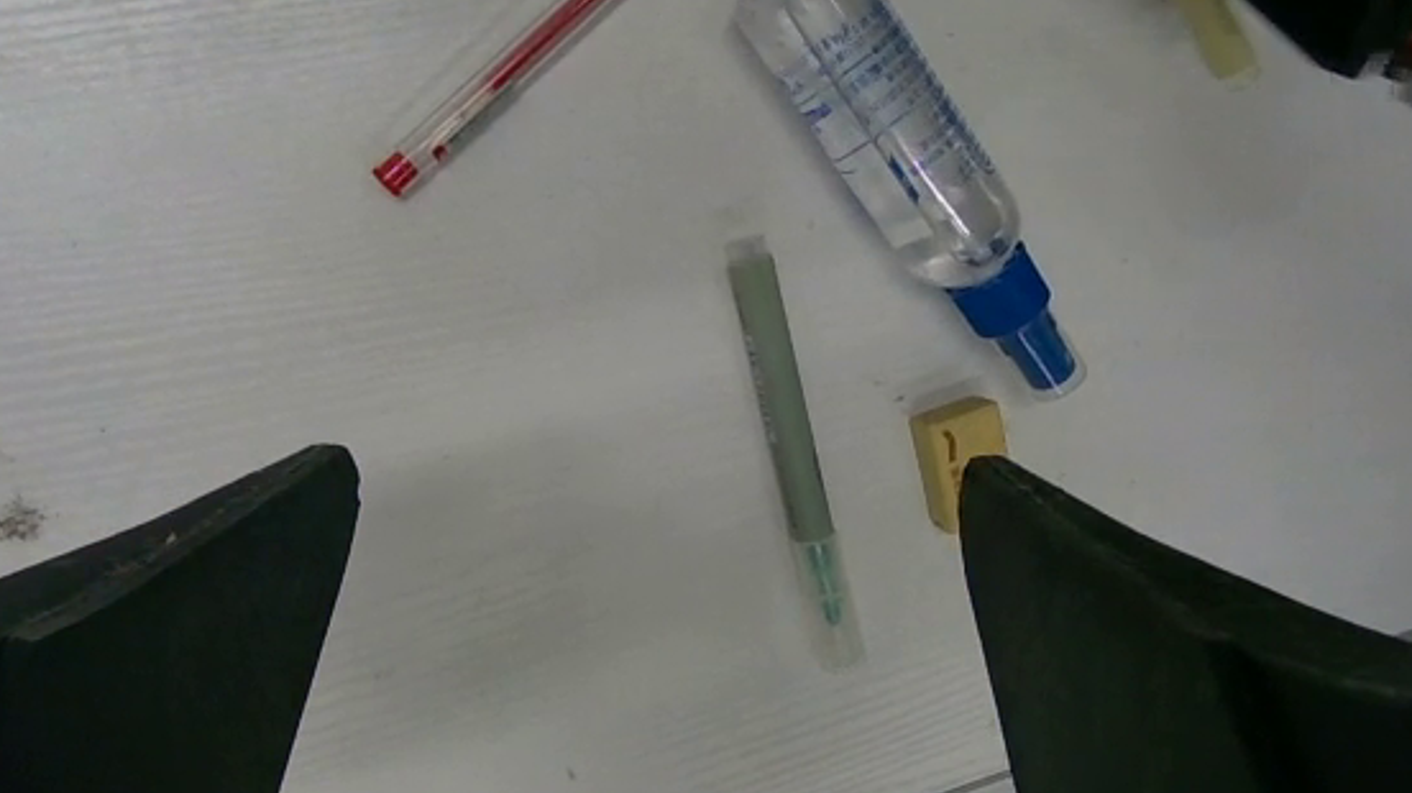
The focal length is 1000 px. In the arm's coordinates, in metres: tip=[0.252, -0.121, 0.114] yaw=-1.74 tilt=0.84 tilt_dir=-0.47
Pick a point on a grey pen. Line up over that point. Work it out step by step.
Grey pen: at (753, 269)
Going straight down, the gripper lands at: (538, 388)
Error right in the image: about 0.054 m
Error up in the image: about 0.029 m
Image right, in the arm's axes = (cos(yaw), sin(yaw)) = (cos(-1.74), sin(-1.74)) = (-0.168, -0.986)
Image up, in the arm's axes = (-sin(yaw), cos(yaw)) = (0.986, -0.168)
Move = error right * image right + error up * image up = 0.054 * (-0.168, -0.986) + 0.029 * (0.986, -0.168) = (0.020, -0.058) m
Target = tip + move = (0.252, -0.121) + (0.020, -0.058) = (0.272, -0.179) m
Length of the move = sqrt(0.020^2 + (-0.058)^2) = 0.061 m
Lined up before moving (within 0.02 m)? 0.061 >= 0.02, so no
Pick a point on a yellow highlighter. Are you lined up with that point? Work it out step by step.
Yellow highlighter: at (1195, 6)
Going straight down, the gripper lands at: (538, 388)
Error right in the image: about 0.183 m
Error up in the image: about 0.103 m
Image right, in the arm's axes = (cos(yaw), sin(yaw)) = (cos(-1.74), sin(-1.74)) = (-0.168, -0.986)
Image up, in the arm's axes = (-sin(yaw), cos(yaw)) = (0.986, -0.168)
Move = error right * image right + error up * image up = 0.183 * (-0.168, -0.986) + 0.103 * (0.986, -0.168) = (0.071, -0.198) m
Target = tip + move = (0.252, -0.121) + (0.071, -0.198) = (0.323, -0.319) m
Length of the move = sqrt(0.071^2 + (-0.198)^2) = 0.210 m
Lined up (within 0.02 m)? 0.210 >= 0.02, so no
